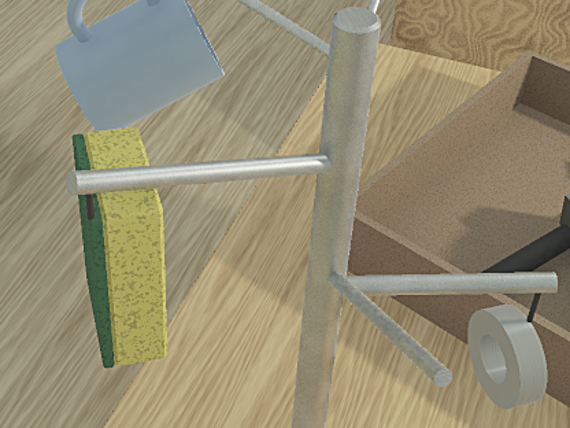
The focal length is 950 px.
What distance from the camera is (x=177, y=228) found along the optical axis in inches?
76.34

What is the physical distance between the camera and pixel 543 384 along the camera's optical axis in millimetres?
628

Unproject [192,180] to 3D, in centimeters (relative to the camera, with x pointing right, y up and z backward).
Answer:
(-4.6, 1.7, -46.9)

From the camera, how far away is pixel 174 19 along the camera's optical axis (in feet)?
1.905

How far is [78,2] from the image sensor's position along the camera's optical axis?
56.9 cm

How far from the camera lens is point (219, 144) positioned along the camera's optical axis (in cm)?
215.0

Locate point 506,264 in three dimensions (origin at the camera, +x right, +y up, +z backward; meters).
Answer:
(0.222, -0.049, -0.988)

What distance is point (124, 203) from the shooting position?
1.500 feet

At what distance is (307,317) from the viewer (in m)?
0.621

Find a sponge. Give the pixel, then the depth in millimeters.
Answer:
(124,253), 466 millimeters

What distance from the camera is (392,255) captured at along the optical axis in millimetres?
949
